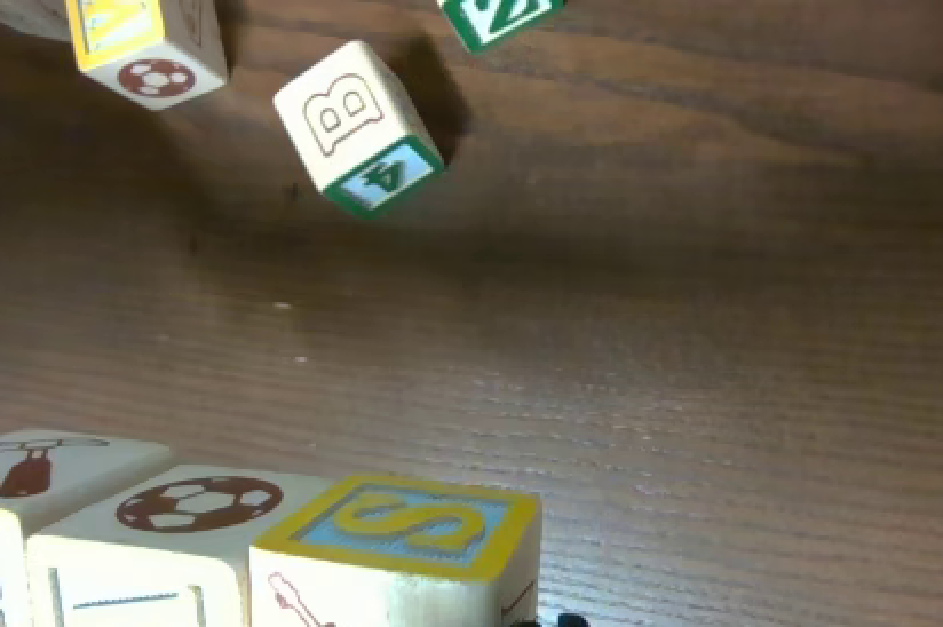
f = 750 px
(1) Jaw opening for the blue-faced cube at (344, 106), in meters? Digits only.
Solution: 0.031
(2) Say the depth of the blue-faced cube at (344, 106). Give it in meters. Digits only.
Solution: 0.189
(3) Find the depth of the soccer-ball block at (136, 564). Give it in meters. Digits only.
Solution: 0.095
